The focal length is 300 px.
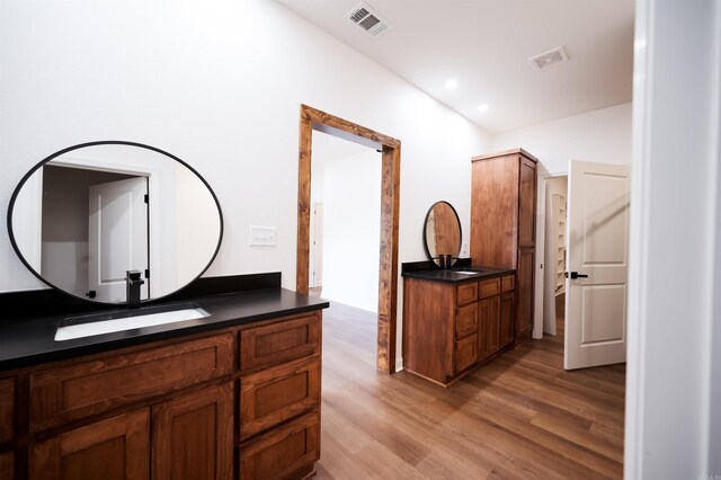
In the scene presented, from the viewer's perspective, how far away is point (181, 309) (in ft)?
4.94

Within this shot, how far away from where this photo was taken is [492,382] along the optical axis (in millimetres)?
2600

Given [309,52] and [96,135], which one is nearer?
[96,135]

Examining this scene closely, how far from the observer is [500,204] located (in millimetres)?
3465

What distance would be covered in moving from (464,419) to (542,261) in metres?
2.64

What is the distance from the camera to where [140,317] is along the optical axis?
4.60ft

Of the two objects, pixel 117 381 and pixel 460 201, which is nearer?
pixel 117 381

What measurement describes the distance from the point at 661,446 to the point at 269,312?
4.17ft

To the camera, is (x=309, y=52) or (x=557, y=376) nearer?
(x=309, y=52)

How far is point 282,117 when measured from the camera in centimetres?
199

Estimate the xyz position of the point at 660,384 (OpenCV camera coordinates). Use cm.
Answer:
(31, 15, 30)

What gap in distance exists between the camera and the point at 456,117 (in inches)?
138

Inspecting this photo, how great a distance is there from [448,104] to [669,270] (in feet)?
11.4

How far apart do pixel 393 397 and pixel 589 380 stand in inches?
72.7

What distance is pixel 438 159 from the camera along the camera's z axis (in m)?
3.26

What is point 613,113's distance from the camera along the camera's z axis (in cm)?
332

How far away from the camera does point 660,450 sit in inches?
11.9

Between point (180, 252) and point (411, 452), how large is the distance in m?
1.74

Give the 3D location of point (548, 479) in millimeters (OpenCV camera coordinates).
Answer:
(991, 1265, 1571)

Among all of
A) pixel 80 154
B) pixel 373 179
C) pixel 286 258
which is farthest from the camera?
pixel 373 179

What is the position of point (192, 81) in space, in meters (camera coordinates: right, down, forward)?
(-0.93, -0.87, 1.64)

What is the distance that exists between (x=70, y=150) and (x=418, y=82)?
2690mm

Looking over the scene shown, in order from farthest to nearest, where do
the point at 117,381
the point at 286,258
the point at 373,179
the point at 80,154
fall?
the point at 373,179 > the point at 286,258 > the point at 80,154 > the point at 117,381
